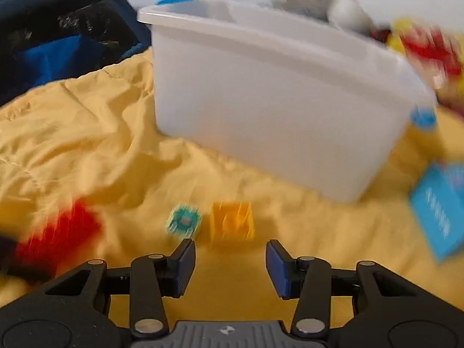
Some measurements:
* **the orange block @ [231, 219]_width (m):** 0.033
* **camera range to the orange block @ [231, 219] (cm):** 21.1
